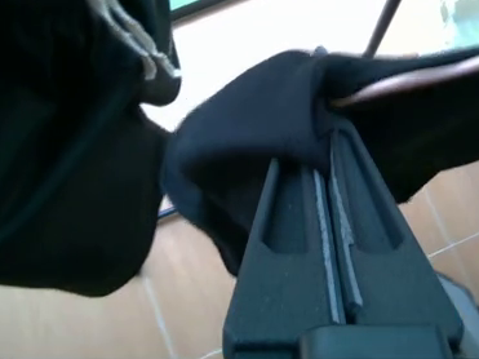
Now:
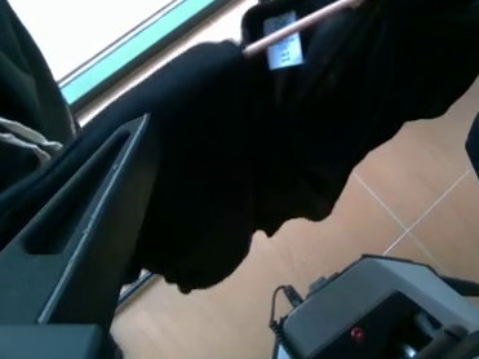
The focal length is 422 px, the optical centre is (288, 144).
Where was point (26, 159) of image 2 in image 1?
[133, 65]
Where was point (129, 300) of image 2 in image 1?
[163, 220]
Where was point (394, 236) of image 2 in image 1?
[436, 247]
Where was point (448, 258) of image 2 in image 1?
out of view
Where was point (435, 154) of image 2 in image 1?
out of view
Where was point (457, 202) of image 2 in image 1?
out of view
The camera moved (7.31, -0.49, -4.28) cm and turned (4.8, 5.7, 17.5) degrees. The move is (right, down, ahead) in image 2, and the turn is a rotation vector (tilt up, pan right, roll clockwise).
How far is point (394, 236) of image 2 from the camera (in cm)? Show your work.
Same point in image 1: (436, 247)
Lens distortion: small
Corrected for the turn = (436, 247) rotated by (-4.8, -5.7, -17.5) degrees = (422, 238)
Shift in x = 422 - 394 = 28 px
Pixels from centre = 422 - 288 = 134 px
Depth = (focal length · move right - pixels from centre · move ahead) / shift = (422 · 7.31 - 134 · (-4.28)) / 28 = (3084.82 - (-573.52)) / 28 = 3658.34 / 28 = 130.7 cm
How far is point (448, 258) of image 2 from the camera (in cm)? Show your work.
Same point in image 1: out of view, so can't triangulate
Depth ≈ 126.5 cm
